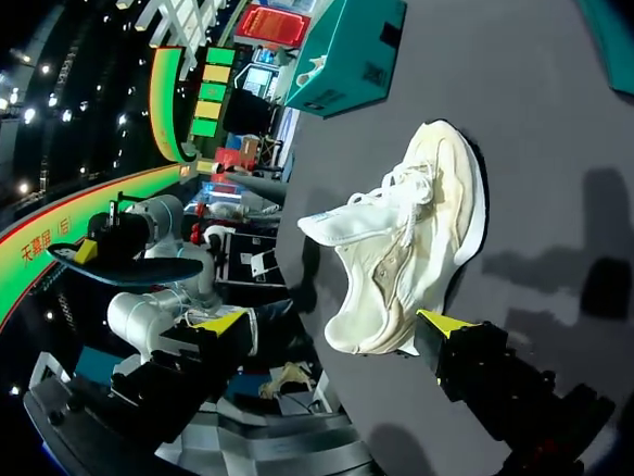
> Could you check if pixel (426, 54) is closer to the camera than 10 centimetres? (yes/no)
no
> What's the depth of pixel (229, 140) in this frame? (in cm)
610.2 centimetres from the camera.
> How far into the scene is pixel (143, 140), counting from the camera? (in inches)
Depth: 204.0 inches.
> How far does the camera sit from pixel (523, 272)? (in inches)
Around 5.8 inches.
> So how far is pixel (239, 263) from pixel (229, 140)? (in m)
Estimated: 5.179 metres.
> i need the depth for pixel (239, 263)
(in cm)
It's roughly 240.3 centimetres from the lens.
